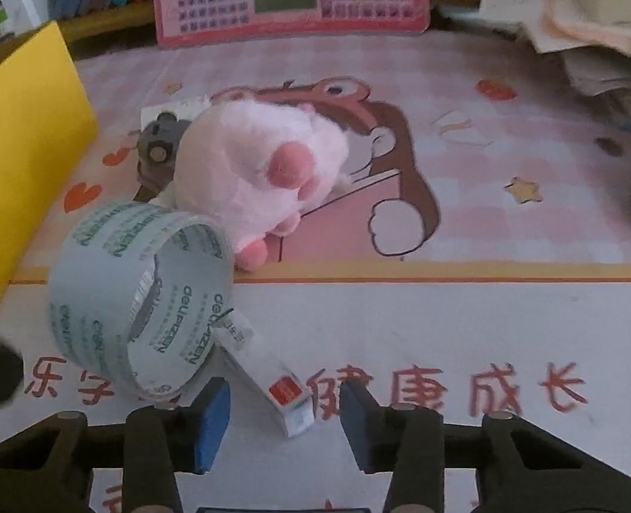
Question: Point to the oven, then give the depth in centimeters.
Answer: oven not found

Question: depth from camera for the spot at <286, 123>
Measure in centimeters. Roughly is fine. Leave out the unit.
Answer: 20

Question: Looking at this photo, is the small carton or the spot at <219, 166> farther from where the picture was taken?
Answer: spot at <219, 166>

